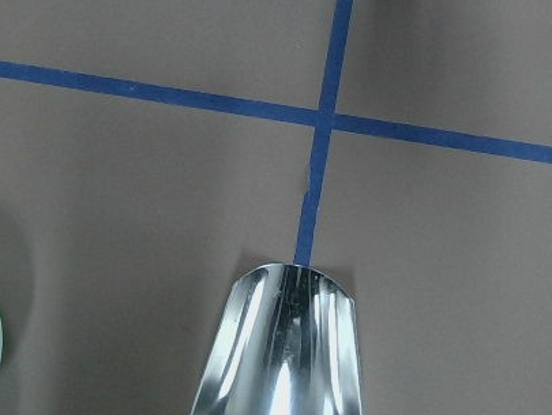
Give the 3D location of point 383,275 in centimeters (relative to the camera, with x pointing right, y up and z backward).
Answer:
(6.5, -4.1, -38.4)

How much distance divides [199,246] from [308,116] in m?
0.103

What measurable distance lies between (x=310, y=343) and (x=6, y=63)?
24.9 centimetres

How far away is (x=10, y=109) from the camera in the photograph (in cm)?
38.5

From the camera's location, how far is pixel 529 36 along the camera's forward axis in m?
0.382

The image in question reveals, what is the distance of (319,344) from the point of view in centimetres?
36.6

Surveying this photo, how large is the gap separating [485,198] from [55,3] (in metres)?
0.288

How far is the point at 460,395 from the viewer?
0.384 metres

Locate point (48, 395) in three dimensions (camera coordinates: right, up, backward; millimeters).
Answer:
(-139, -115, -386)

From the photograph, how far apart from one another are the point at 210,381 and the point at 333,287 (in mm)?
89

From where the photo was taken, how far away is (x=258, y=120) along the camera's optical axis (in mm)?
384

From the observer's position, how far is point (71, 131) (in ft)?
1.262

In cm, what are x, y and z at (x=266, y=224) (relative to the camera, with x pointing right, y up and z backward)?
(-0.6, -1.0, -38.4)

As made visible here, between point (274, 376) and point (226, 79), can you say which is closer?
point (274, 376)

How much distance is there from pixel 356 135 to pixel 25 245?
8.40 inches

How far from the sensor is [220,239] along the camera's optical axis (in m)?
0.384

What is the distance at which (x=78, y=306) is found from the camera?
386 mm

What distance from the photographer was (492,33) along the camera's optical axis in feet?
1.253

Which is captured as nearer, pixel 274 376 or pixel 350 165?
pixel 274 376

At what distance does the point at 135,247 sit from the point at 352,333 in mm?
141
